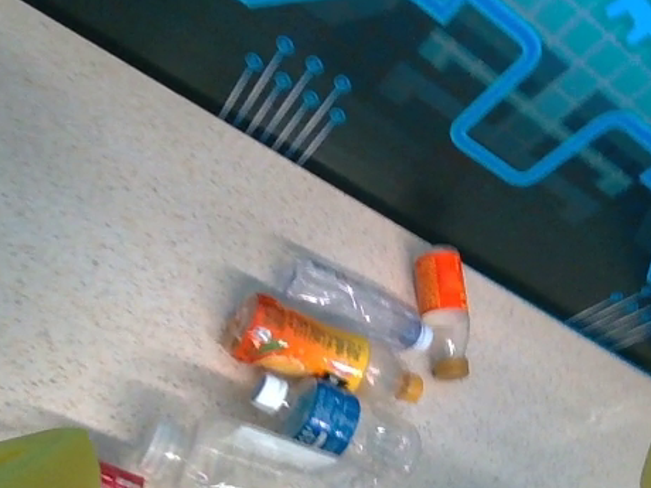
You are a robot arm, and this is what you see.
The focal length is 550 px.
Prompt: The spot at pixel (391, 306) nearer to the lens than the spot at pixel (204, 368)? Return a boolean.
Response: False

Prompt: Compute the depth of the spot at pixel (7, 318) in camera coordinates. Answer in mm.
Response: 438

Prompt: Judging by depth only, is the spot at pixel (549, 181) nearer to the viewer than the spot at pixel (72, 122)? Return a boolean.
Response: False

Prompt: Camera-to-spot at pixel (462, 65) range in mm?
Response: 571

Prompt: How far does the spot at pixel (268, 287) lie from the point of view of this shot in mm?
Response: 579

